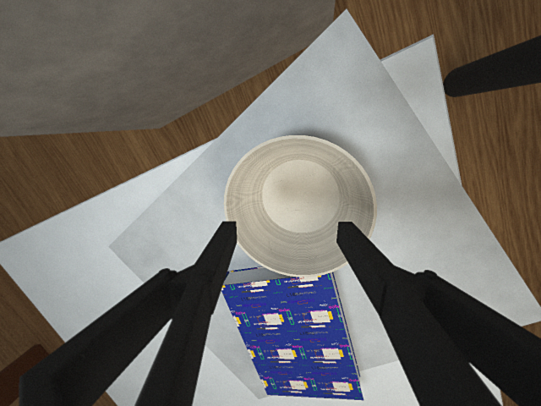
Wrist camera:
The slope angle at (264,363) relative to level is 0°.
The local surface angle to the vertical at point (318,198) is 90°.
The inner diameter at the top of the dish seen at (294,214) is 0.141 meters.
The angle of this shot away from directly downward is 24°.
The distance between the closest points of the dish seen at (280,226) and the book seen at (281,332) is 0.018 meters.
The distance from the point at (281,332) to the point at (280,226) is 0.148 meters.
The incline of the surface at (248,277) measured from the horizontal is 89°.
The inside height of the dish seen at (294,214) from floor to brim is 0.047 meters.
